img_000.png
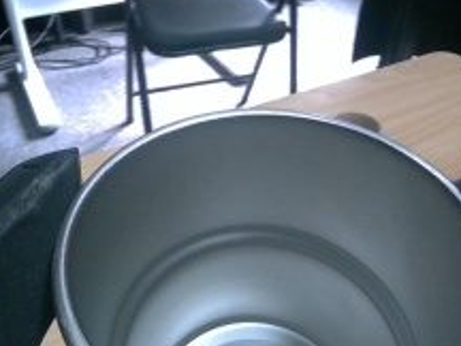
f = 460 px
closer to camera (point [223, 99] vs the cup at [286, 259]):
The cup at [286, 259]
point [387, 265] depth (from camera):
9.9 centimetres
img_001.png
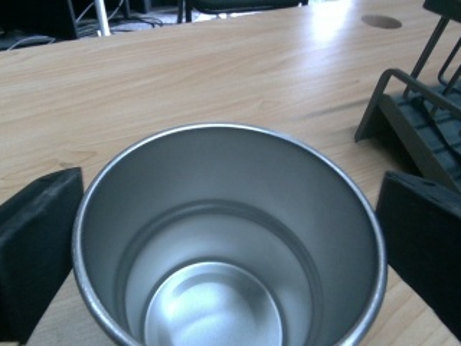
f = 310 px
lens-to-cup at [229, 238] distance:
11.6 centimetres
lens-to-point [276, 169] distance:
10.1 centimetres
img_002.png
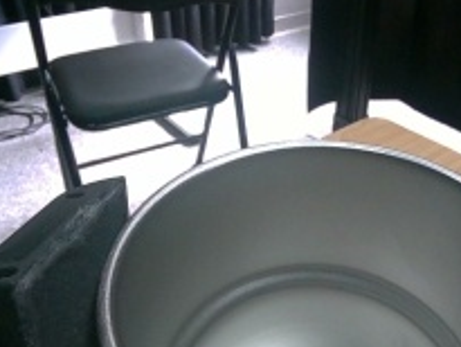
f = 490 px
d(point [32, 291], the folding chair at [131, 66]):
121.9 centimetres
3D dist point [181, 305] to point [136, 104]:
101.6 centimetres
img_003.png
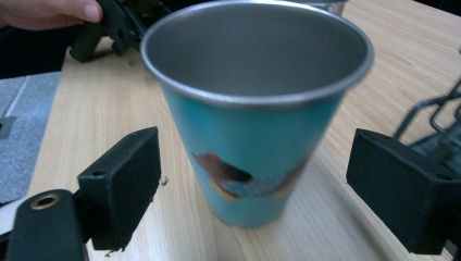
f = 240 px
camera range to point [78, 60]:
30.1 centimetres
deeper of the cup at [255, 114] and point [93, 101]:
Point [93, 101]
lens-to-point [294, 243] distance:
14.3 centimetres
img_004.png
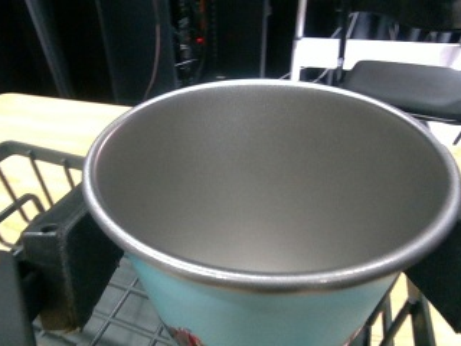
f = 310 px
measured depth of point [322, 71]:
193.2 centimetres
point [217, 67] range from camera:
196.6 centimetres
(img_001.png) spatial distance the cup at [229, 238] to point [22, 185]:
15.1 centimetres
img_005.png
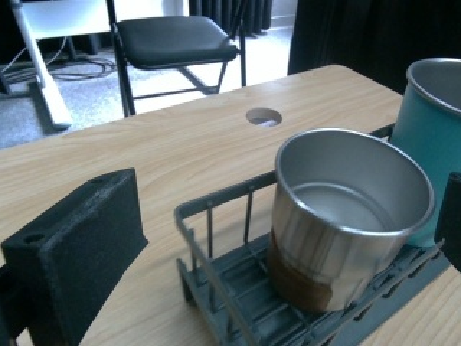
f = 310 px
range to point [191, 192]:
31.8 centimetres
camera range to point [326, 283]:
15.6 centimetres
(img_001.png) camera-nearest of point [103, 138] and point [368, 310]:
Point [368, 310]
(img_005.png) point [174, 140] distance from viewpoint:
38.1 centimetres
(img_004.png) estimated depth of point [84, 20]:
121.4 centimetres
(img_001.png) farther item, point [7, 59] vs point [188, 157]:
Point [7, 59]
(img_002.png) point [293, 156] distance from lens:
9.9 centimetres
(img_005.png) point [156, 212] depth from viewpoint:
29.8 centimetres
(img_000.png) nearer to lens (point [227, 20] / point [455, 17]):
Point [227, 20]
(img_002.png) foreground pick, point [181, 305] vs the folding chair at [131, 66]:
Point [181, 305]
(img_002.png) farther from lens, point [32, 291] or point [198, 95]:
Point [198, 95]
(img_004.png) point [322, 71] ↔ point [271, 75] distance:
30.8 centimetres
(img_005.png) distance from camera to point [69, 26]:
158.2 centimetres
